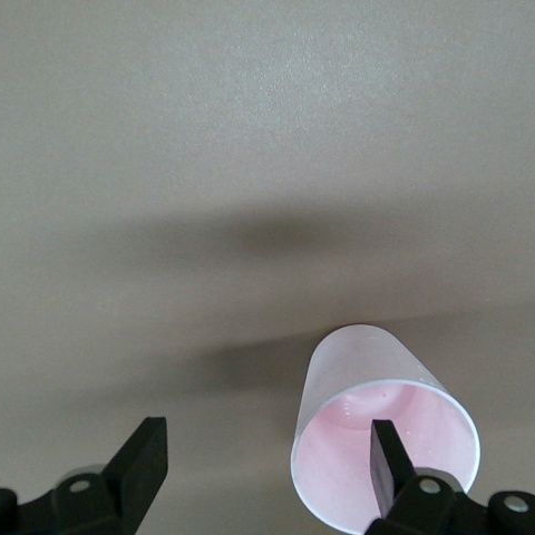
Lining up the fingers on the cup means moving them thirty-eight millimetres right and twenty millimetres up.
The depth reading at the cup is one hundred seventy millimetres.
